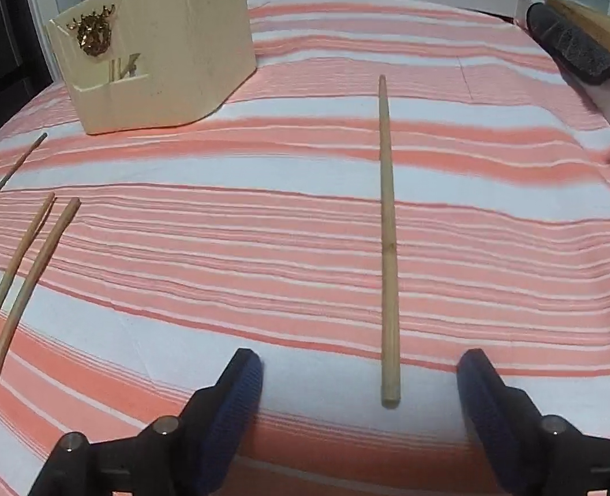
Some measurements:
Find out if the paler chopstick at <388, 239> is farther than 30 cm from the camera
Write 1 for yes and 0 for no.
Answer: 0
Find out if the surface at <242, 63> is farther than 20 cm from the camera
Write 1 for yes and 0 for no.
Answer: 1
Find out if the surface at <535, 41> is farther than 80 cm from the camera
Write 1 for yes and 0 for no.
Answer: 0
Find out if the surface at <511, 242> is farther than 6 cm from the camera
Write 1 for yes and 0 for no.
Answer: 1
Find out if the surface at <460, 401> is farther than 4.4 cm from the camera
Write 1 for yes and 0 for no.
Answer: 1
Find out if the surface at <607, 129> is farther than 38 cm from the camera
Write 1 for yes and 0 for no.
Answer: 0
Give the depth of the surface at <305, 28> relative to the camera. (Unit: cm)
Answer: approximately 38.8 cm
